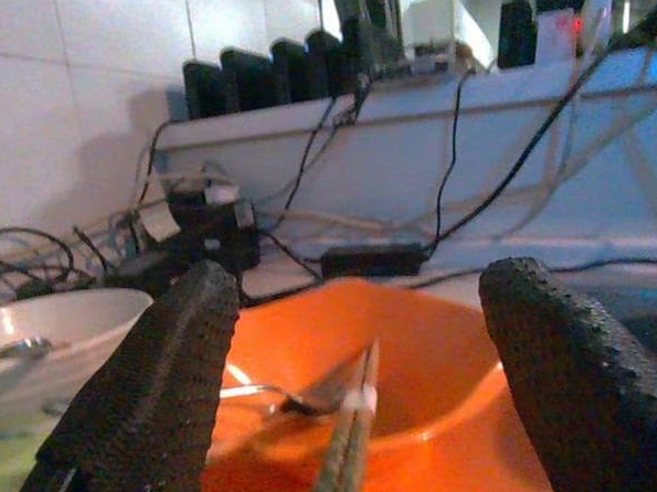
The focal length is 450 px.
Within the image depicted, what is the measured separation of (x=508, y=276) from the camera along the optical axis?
0.297ft

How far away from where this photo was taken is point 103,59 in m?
0.69

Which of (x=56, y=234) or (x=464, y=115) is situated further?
(x=56, y=234)

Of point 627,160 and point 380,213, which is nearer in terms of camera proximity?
point 627,160

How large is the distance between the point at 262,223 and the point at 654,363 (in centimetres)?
64.9

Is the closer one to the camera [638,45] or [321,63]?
[638,45]

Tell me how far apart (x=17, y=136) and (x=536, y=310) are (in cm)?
69.9

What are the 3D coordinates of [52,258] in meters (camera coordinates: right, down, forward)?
(-0.379, 0.018, 0.603)

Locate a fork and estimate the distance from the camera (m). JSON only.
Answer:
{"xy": [299, 400], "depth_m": 0.248}

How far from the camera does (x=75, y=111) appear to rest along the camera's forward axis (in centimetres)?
65.6

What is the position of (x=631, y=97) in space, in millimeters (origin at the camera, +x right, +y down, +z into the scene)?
(297, -146, 437)

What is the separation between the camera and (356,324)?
0.32 metres

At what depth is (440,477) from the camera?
0.686 feet

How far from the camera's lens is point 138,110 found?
748 mm

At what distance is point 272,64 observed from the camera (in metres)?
0.69

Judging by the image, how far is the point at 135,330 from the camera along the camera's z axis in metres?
0.07

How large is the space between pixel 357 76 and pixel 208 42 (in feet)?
1.72

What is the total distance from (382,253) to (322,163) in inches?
6.22
